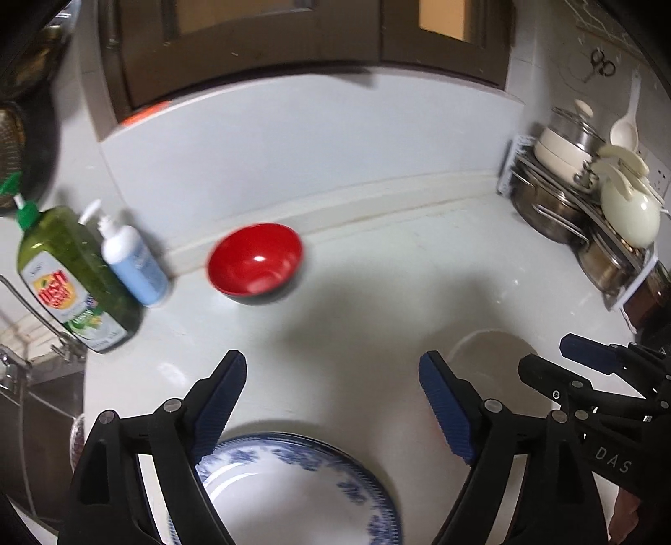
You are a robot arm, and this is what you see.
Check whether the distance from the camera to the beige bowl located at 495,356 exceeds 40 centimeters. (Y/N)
N
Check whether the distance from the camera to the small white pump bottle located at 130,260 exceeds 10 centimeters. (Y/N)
Y
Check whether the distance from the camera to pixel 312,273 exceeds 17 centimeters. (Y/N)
Y
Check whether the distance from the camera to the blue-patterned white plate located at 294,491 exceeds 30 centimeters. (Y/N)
N
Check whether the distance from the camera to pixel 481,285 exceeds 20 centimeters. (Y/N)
Y
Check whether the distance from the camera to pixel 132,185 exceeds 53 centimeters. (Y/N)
N
